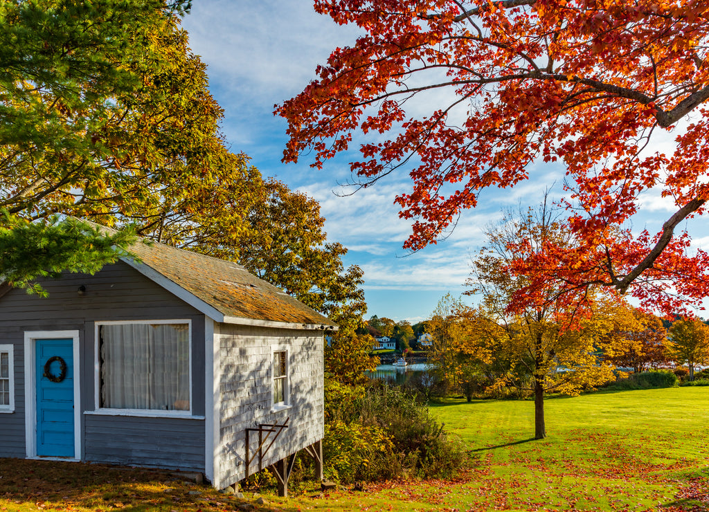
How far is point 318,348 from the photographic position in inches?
568

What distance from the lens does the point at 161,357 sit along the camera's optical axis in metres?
9.23

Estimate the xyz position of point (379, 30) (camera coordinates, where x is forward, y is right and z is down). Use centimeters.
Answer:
(699, 37, -338)

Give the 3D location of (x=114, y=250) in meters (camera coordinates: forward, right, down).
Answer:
(7.41, -3.81, -0.08)

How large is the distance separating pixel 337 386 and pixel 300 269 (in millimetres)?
5720

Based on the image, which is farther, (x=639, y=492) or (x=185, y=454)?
(x=639, y=492)

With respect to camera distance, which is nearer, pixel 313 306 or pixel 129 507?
pixel 129 507

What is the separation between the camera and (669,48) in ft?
22.8

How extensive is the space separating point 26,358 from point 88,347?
1640 mm

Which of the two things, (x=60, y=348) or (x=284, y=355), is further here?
(x=284, y=355)

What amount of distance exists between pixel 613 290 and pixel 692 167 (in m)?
3.30

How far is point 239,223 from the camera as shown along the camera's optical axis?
17922 mm

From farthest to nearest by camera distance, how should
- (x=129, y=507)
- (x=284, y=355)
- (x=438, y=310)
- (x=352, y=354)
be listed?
(x=438, y=310) → (x=352, y=354) → (x=284, y=355) → (x=129, y=507)

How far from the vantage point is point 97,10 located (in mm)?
8242

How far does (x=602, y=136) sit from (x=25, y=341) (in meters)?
12.0

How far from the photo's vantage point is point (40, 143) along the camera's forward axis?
767cm

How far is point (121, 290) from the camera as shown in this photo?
30.9ft

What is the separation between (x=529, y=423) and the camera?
24.9 meters

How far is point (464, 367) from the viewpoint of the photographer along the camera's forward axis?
35.8 meters

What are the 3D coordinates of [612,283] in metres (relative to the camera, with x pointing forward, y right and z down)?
(9.37, 5.18, 0.55)

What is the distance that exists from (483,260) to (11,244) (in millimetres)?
18113

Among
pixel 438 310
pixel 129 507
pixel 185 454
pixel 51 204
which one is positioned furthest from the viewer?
pixel 438 310

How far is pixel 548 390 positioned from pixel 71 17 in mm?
20837
